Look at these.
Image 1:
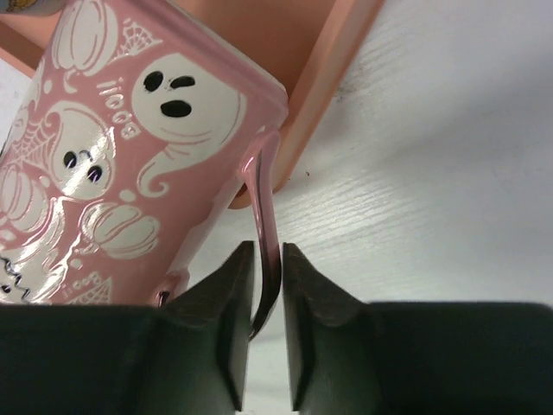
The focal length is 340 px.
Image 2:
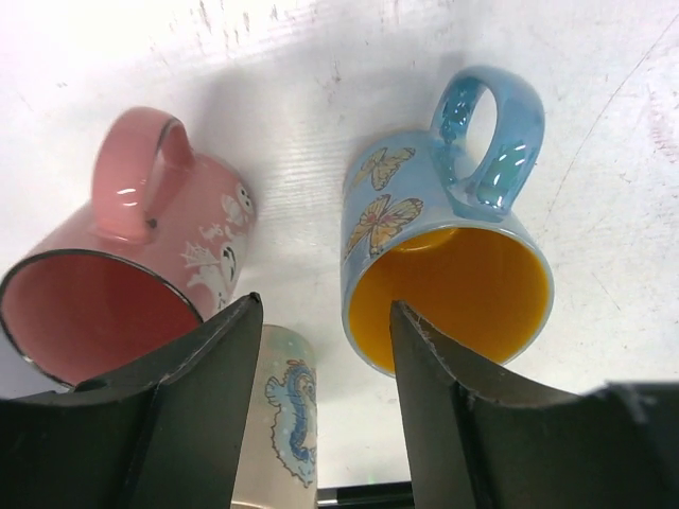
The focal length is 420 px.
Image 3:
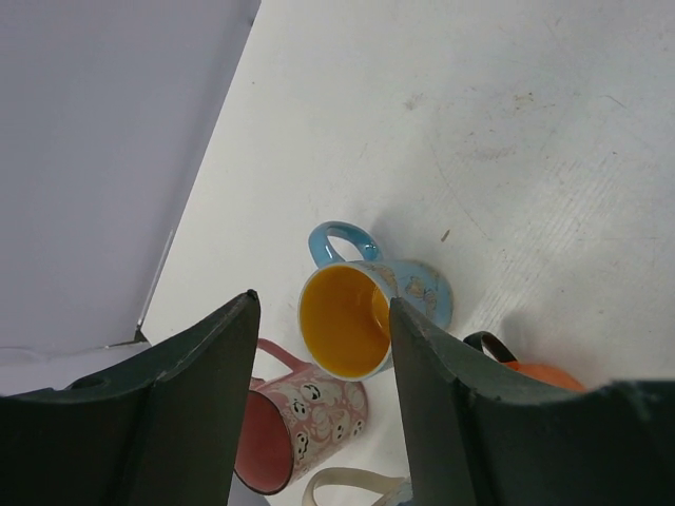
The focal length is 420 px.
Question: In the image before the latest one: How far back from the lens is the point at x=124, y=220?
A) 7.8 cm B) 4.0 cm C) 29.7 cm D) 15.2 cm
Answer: D

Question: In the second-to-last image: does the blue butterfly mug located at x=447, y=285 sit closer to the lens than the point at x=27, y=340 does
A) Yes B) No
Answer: B

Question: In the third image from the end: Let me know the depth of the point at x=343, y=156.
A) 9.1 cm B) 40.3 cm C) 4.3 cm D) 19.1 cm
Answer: D

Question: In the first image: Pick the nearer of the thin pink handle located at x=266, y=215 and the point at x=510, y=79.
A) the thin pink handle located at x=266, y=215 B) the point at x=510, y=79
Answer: A

